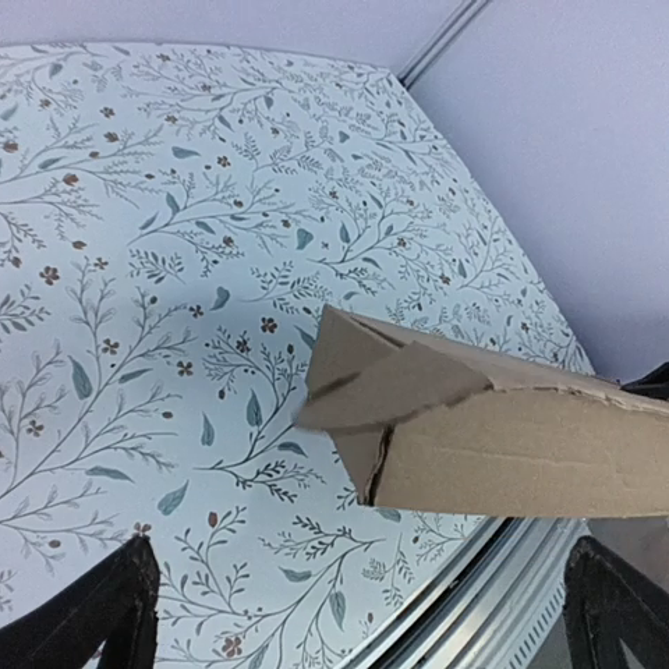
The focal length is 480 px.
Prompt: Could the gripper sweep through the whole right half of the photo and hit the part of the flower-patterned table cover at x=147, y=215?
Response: no

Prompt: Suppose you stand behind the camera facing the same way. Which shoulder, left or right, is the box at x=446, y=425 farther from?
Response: left

